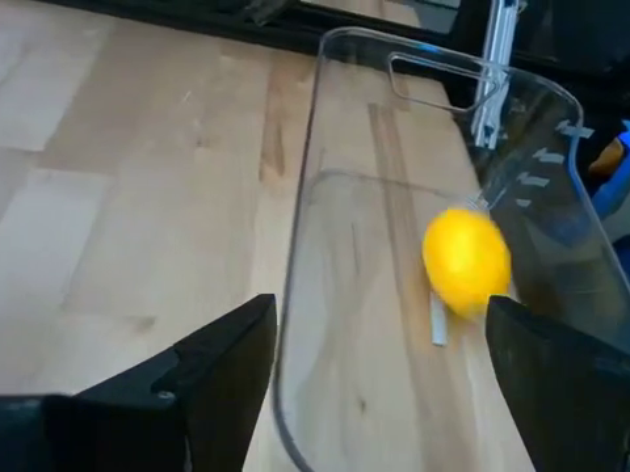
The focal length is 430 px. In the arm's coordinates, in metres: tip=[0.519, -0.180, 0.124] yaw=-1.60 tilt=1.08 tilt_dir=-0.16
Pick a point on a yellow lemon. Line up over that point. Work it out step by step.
Yellow lemon: at (466, 257)
Spot straight below the gripper: (304, 452)
Offset right in the image ≈ 0.084 m
Offset up in the image ≈ 0.101 m
Image right, in the arm's axes = (cos(yaw), sin(yaw)) = (cos(-1.60), sin(-1.60)) = (-0.029, -1.000)
Image up, in the arm's axes = (-sin(yaw), cos(yaw)) = (1.000, -0.029)
Move = offset right · image right + offset up · image up = 0.084 · (-0.029, -1.000) + 0.101 · (1.000, -0.029) = (0.099, -0.087) m
Target = tip + move = (0.519, -0.180) + (0.099, -0.087) = (0.618, -0.267) m
Distance to move = √(0.099² + (-0.087)²) = 0.132 m
Lined up to begin with (within 0.02 m)? 0.132 ≥ 0.02, so no
